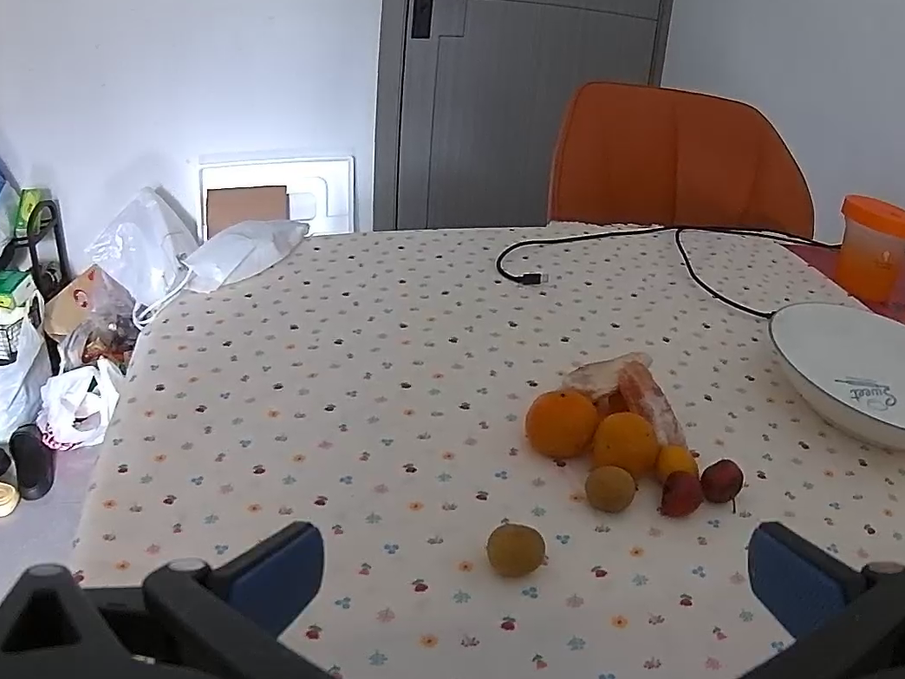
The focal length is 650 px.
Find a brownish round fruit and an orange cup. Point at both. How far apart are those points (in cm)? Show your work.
Brownish round fruit: at (515, 548), depth ≈ 29.5 cm
Orange cup: at (882, 231), depth ≈ 64.6 cm
Offset across the image ≈ 46.9 cm
Depth offset = 64.6 − 29.5 = 35.1 cm
Total distance = √(offset across the image² + depth offset²) = √(46.9² + 35.1²) = 58.6 cm
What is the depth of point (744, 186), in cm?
101.2
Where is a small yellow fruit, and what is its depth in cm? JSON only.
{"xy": [612, 490], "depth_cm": 34.3}
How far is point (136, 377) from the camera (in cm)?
39.9
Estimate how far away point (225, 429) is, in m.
0.369
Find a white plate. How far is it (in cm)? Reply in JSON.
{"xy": [886, 384], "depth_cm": 49.8}
